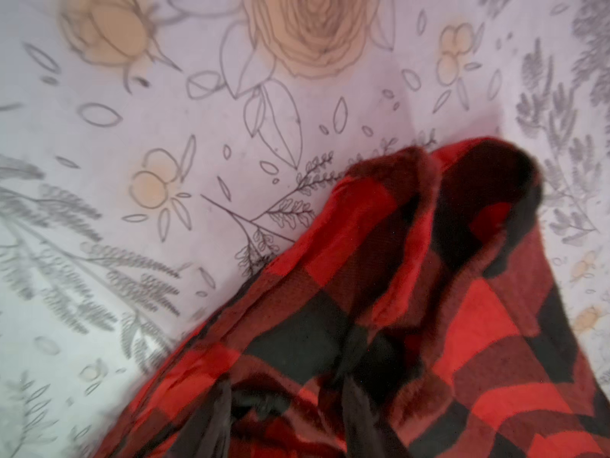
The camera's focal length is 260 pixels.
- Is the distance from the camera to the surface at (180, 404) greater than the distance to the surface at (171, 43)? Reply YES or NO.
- YES.
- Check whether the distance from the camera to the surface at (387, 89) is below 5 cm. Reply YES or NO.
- NO.
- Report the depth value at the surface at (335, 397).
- About 10.4 cm.
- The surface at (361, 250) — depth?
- Somewhere near 9.6 cm.
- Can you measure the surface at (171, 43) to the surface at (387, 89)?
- roughly 6.7 cm
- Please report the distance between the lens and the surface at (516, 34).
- Maybe 9.8 cm.
